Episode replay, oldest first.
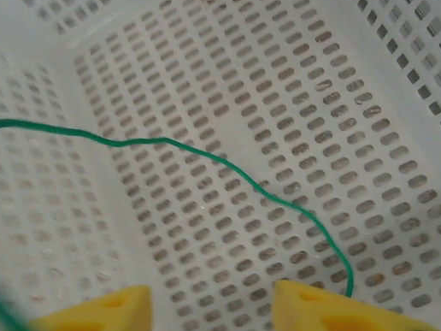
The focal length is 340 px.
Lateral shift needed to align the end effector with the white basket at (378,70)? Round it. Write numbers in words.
Ten centimetres right

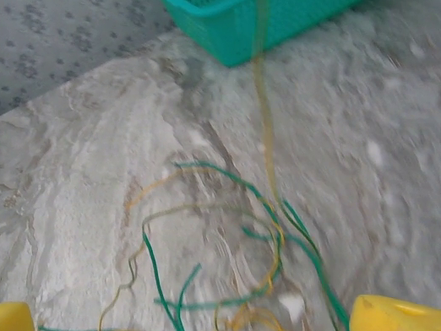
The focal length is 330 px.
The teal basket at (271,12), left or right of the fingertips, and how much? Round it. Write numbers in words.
Eleven centimetres right

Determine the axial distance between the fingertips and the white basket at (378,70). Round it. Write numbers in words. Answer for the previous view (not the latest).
Thirteen centimetres

